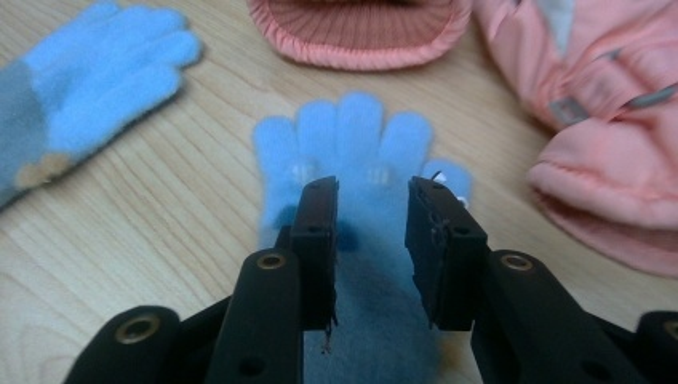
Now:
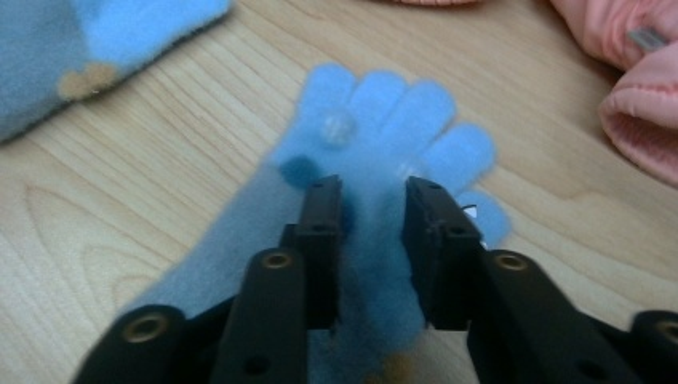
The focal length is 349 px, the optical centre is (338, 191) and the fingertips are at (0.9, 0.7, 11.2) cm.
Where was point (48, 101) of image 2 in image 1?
[8, 190]
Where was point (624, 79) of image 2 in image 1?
[545, 150]
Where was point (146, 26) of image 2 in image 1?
[102, 113]
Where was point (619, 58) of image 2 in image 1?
[552, 123]
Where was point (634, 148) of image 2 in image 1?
[565, 219]
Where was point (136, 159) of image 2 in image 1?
[81, 240]
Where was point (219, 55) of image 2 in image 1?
[168, 133]
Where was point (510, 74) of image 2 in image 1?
[449, 137]
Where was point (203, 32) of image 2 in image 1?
[156, 112]
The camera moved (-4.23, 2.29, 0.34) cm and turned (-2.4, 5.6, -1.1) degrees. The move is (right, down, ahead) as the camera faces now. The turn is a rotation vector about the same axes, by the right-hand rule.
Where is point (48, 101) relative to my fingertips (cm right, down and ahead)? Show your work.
Same point in image 1: (8, 190)
Lens distortion: small
With the camera's turn undone = (8, 190) rotated by (2.4, -5.6, 1.1) degrees = (-64, 167)
Shift in x = -64 - 48 = -112 px
Pixels from centre = -64 - 338 = -402 px
Depth = (focal length * move right - pixels from centre * move ahead) / shift = (349 * (-4.23) - (-402) * 0.34) / (-112) = (-1476.27 - (-136.68)) / (-112) = -1339.59 / (-112) = 12.0 cm
Right of the camera = (x - centre x) * depth / focal length = (48 - 338) * 12.0 / 349 = -10.0 cm
Down from the camera = (y - centre y) * depth / focal length = (101 - 191) * 12.0 / 349 = -3.1 cm
Offset = (right, down, depth) - fingertips = (-10.0, -3.1, 12.0) - (0.9, 0.7, 11.2) = (-10.9, -3.8, 0.8) cm
Between the fingers? no
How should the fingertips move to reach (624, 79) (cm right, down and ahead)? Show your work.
Same point in image 1: (545, 150)
Lens distortion: small
With the camera's turn undone = (545, 150) rotated by (2.4, -5.6, 1.1) degrees = (503, 141)
Shift in x = 503 - 624 = -121 px
Pixels from centre = 503 - 338 = 165 px
Depth = (focal length * move right - pixels from centre * move ahead) / shift = (349 * (-4.23) - 165 * 0.34) / (-121) = (-1476.27 - 56.1) / (-121) = -1532.37 / (-121) = 12.7 cm
Right of the camera = (x - centre x) * depth / focal length = (624 - 338) * 12.7 / 349 = 10.4 cm
Down from the camera = (y - centre y) * depth / focal length = (79 - 191) * 12.7 / 349 = -4.1 cm
Offset = (right, down, depth) - fingertips = (10.4, -4.1, 12.7) - (0.9, 0.7, 11.2) = (9.5, -4.8, 1.5) cm
Between the fingers? no
